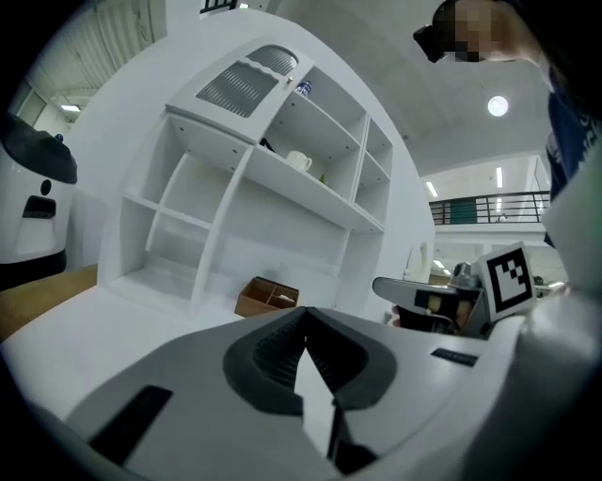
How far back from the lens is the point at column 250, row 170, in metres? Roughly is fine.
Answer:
From the viewpoint of this photo, the point at column 250, row 170 is 0.49m away.
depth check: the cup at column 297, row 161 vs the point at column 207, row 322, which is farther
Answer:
Comparing the point at column 207, row 322 and the cup at column 297, row 161, the more distant object is the cup at column 297, row 161.
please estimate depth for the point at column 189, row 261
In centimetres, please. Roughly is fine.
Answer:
The point at column 189, row 261 sits 49cm from the camera.
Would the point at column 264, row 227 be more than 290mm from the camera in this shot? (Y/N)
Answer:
Y
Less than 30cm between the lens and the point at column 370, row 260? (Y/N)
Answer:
N
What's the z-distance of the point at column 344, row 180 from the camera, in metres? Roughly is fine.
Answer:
The range from the camera to the point at column 344, row 180 is 0.60m.
